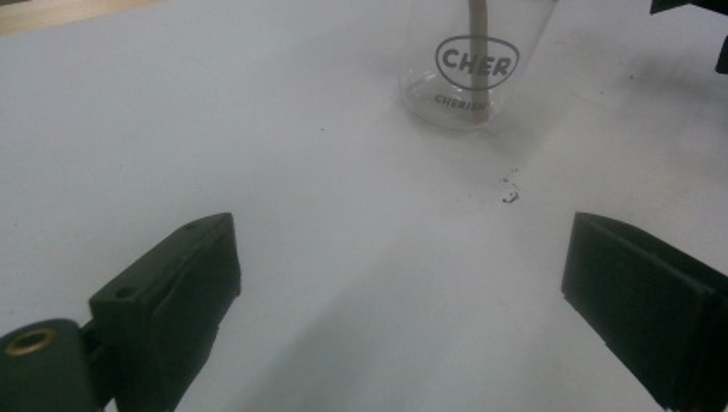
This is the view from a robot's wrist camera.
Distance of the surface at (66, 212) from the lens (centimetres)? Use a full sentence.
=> Looking through the camera, the surface at (66, 212) is about 17.2 cm away.
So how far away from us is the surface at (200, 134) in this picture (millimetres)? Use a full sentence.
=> From the viewpoint of this photo, the surface at (200, 134) is 213 mm away.
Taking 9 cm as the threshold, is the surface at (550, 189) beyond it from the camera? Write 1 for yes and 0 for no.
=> 1
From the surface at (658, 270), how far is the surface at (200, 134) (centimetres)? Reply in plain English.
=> Straight-line distance, the surface at (658, 270) to the surface at (200, 134): 21.4 cm.
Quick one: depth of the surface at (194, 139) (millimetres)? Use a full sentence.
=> Seen from the camera, the surface at (194, 139) lies at a depth of 210 mm.
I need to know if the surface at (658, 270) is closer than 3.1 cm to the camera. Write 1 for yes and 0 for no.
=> 0
